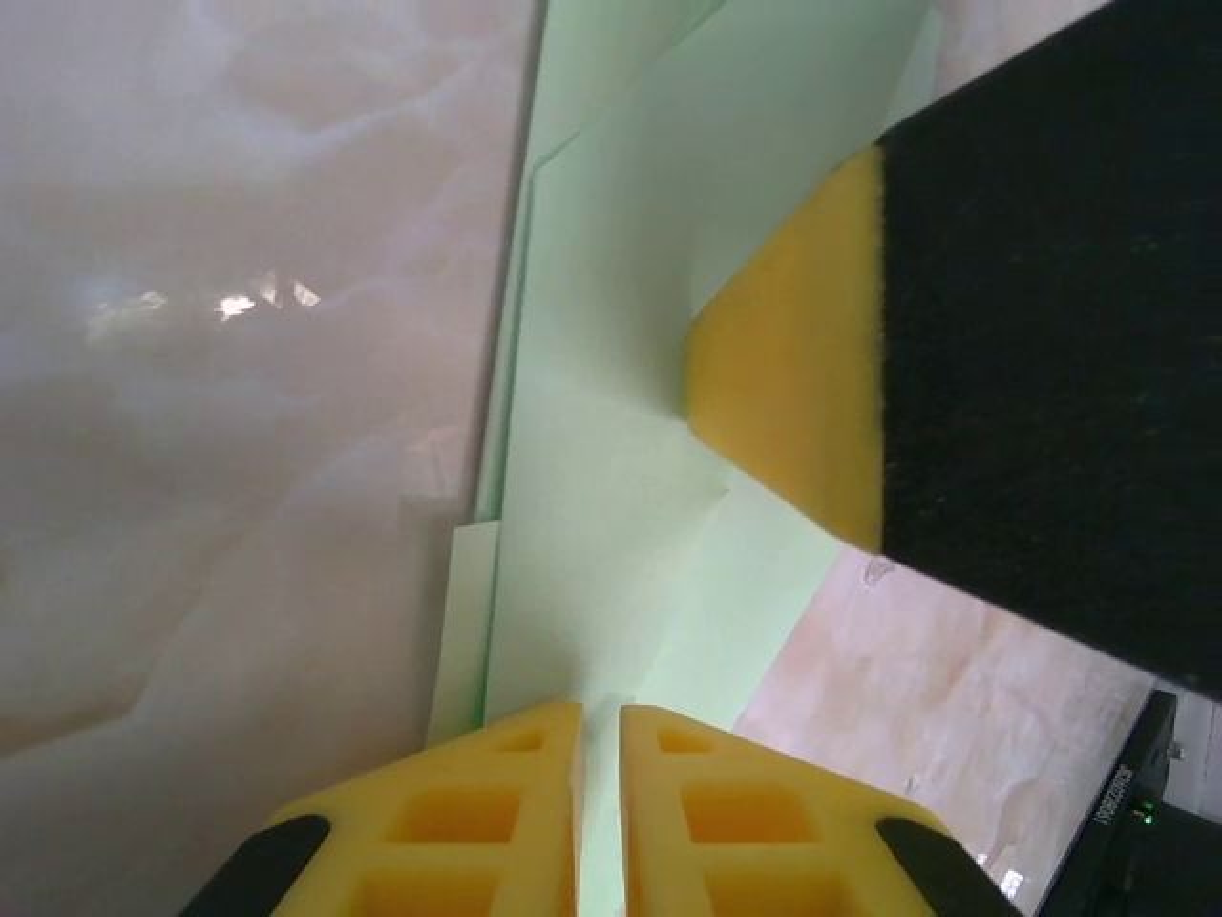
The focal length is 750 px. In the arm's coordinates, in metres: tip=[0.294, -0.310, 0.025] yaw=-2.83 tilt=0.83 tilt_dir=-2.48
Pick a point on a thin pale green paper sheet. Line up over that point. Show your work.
Thin pale green paper sheet: at (655, 574)
Where the gripper would land: (556, 712)
Gap right in the picture ≈ 0.019 m
Gap up in the picture ≈ 0.015 m
Picture right, in the arm's axes = (cos(yaw), sin(yaw)) = (cos(-2.83), sin(-2.83)) = (-0.952, -0.307)
Picture up, in the arm's axes = (-sin(yaw), cos(yaw)) = (0.307, -0.952)
Move = gap right * picture right + gap up * picture up = 0.019 * (-0.952, -0.307) + 0.015 * (0.307, -0.952) = (-0.013, -0.020) m
Target = tip + move = (0.294, -0.310) + (-0.013, -0.020) = (0.281, -0.330) m
Length of the move = sqrt((-0.013)^2 + (-0.020)^2) = 0.024 m
Lined up already (within 0.02 m)? 0.024 >= 0.02, so no
